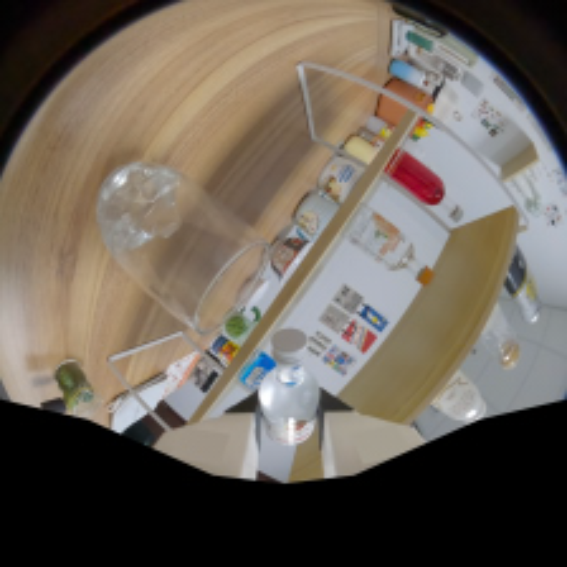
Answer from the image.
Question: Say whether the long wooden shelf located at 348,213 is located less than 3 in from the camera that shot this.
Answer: no

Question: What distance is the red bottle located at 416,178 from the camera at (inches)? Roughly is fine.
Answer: Roughly 7 in from the viewpoint.

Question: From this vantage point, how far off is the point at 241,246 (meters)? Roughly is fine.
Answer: It's about 0.09 m away.

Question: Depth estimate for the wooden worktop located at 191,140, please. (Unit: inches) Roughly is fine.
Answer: It's about 6 in away.

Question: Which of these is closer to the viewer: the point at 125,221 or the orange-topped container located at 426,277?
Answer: Should be the point at 125,221.

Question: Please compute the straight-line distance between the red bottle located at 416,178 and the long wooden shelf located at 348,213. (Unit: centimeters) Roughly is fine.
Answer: It's about 10 cm.

